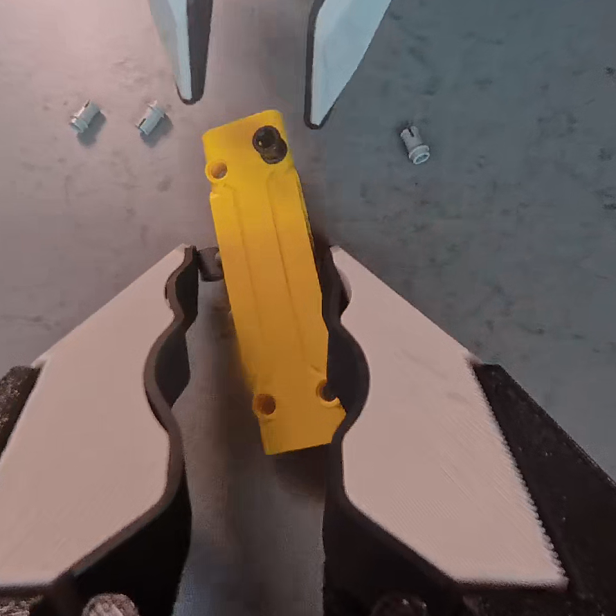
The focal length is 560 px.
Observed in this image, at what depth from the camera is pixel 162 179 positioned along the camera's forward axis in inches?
6.59

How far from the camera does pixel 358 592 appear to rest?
0.253 ft

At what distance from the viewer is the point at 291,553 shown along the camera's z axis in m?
0.142

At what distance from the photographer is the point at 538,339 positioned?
152 mm

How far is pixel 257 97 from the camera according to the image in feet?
0.567

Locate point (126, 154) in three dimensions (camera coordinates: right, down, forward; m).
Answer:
(-0.058, -0.047, 0.170)

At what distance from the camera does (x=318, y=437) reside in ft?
0.449

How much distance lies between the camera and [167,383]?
0.098m

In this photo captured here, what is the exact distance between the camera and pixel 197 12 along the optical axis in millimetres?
131

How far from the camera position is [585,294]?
0.508ft
